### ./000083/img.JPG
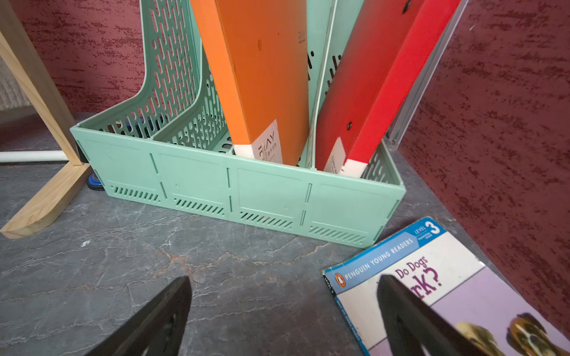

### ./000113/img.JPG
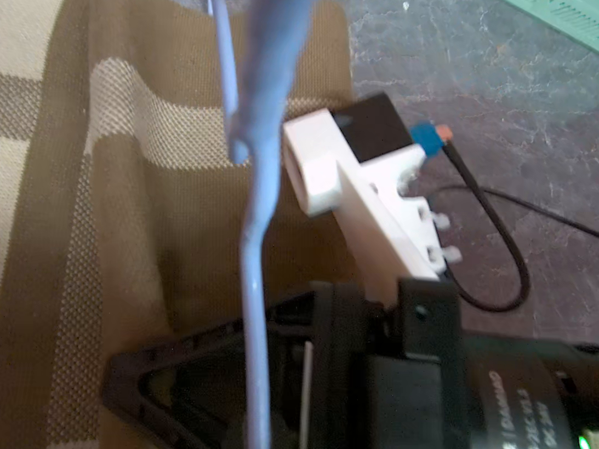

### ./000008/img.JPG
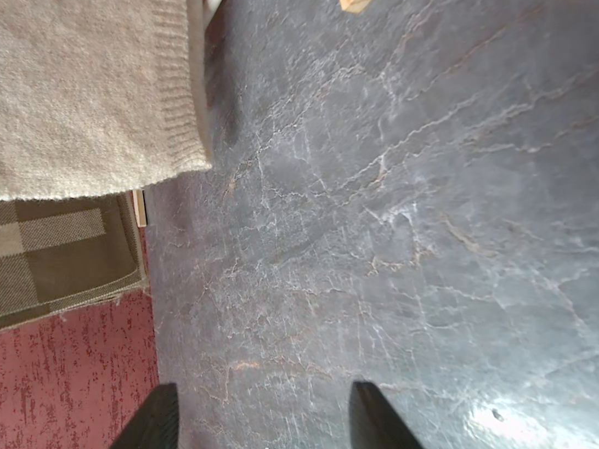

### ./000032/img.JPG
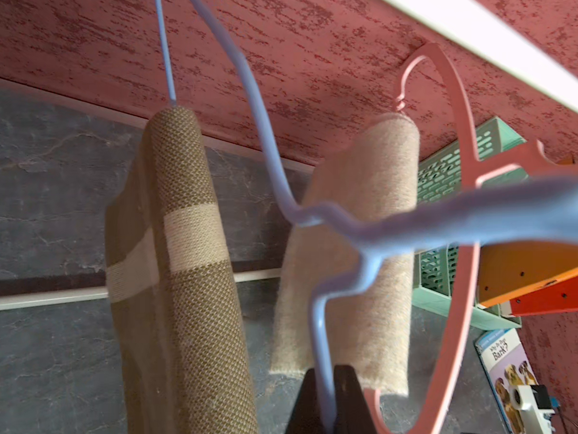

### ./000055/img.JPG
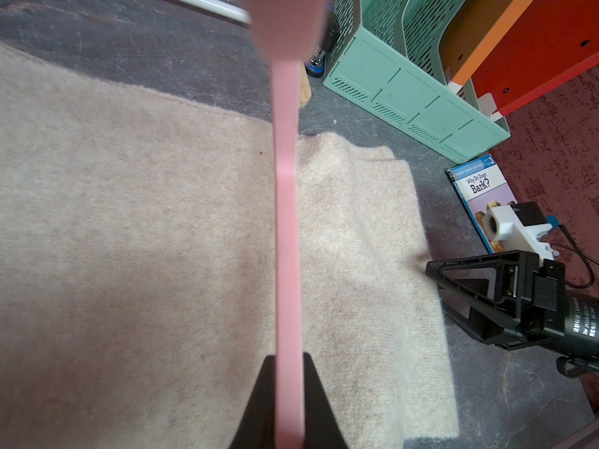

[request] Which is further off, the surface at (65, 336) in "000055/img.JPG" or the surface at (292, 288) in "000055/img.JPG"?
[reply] Of the surface at (65, 336) in "000055/img.JPG" and the surface at (292, 288) in "000055/img.JPG", the more remote from the camera is the surface at (65, 336) in "000055/img.JPG".
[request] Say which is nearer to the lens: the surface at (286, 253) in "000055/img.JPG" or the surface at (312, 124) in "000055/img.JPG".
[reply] For the surface at (286, 253) in "000055/img.JPG" versus the surface at (312, 124) in "000055/img.JPG", closer to the camera is the surface at (286, 253) in "000055/img.JPG".
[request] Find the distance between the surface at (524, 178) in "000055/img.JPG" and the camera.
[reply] From the lens, the surface at (524, 178) in "000055/img.JPG" is about 60.0 centimeters away.
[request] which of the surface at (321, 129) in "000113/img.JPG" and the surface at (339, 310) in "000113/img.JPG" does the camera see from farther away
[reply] Of the two, the surface at (321, 129) in "000113/img.JPG" and the surface at (339, 310) in "000113/img.JPG", the farther is the surface at (321, 129) in "000113/img.JPG".
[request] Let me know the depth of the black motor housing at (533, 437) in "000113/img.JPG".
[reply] The black motor housing at (533, 437) in "000113/img.JPG" lies at roughly 10.1 centimeters from the camera.
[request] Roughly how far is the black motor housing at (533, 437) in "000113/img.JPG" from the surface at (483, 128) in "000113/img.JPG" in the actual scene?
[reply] The actual distance between the black motor housing at (533, 437) in "000113/img.JPG" and the surface at (483, 128) in "000113/img.JPG" is close to 24.0 centimeters.
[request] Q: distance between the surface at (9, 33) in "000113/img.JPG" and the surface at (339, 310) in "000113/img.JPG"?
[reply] The estimated distance from the surface at (339, 310) in "000113/img.JPG" to the surface at (9, 33) in "000113/img.JPG" is 18.7 centimeters.
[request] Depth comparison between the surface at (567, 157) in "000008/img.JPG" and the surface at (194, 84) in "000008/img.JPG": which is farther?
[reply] Comparing the surface at (567, 157) in "000008/img.JPG" with the surface at (194, 84) in "000008/img.JPG", the object at greater depth is the surface at (194, 84) in "000008/img.JPG".
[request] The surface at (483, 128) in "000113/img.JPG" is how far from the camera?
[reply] Along the camera's viewing axis, the surface at (483, 128) in "000113/img.JPG" is 29.5 centimeters out.
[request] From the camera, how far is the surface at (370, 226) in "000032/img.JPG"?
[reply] The surface at (370, 226) in "000032/img.JPG" is at a depth of 7.1 centimeters.
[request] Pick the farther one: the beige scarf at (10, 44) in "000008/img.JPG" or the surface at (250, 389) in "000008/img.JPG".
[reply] Seen from the camera, of the beige scarf at (10, 44) in "000008/img.JPG" and the surface at (250, 389) in "000008/img.JPG" the further one is the surface at (250, 389) in "000008/img.JPG".
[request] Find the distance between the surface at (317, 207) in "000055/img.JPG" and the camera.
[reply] Measured from the camera, the surface at (317, 207) in "000055/img.JPG" is 25.6 centimeters away.
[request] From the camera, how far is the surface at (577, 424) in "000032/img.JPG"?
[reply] The surface at (577, 424) in "000032/img.JPG" is at a depth of 71.3 centimeters.
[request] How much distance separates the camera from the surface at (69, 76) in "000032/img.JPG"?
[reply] The surface at (69, 76) in "000032/img.JPG" is at a depth of 47.2 centimeters.
